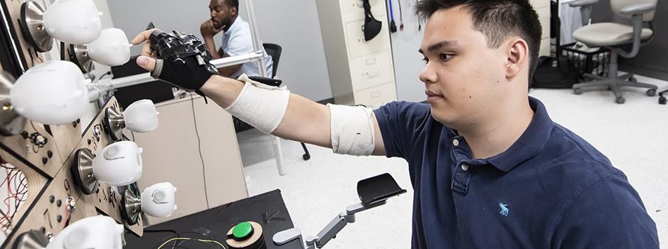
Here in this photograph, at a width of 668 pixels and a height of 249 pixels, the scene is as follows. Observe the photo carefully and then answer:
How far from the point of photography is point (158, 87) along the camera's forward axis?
98.0 inches

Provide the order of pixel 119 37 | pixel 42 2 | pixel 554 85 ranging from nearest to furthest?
pixel 119 37
pixel 42 2
pixel 554 85

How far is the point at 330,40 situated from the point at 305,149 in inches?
44.7

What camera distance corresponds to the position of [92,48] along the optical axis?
29.9 inches

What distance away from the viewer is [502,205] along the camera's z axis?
93 centimetres

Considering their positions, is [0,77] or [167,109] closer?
[0,77]

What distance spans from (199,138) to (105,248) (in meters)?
2.10

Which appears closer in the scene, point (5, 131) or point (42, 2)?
point (5, 131)

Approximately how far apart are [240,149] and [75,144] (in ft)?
9.74

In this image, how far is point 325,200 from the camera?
2.70m

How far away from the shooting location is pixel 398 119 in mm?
1265

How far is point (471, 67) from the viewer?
0.96 m

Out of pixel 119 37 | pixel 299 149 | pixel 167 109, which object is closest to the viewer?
pixel 119 37

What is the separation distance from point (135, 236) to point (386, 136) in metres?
0.72

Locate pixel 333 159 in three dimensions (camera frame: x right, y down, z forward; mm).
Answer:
(-14, 253, 3254)

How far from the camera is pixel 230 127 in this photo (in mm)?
2533

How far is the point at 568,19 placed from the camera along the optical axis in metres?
4.49

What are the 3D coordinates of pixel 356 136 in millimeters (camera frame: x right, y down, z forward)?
(58, 34, 1234)

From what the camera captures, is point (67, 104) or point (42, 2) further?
point (42, 2)

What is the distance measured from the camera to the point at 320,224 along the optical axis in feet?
8.02

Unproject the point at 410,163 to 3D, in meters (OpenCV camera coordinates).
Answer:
(0.20, 0.10, 1.23)

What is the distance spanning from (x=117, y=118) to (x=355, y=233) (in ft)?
5.39

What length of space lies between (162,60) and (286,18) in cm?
314
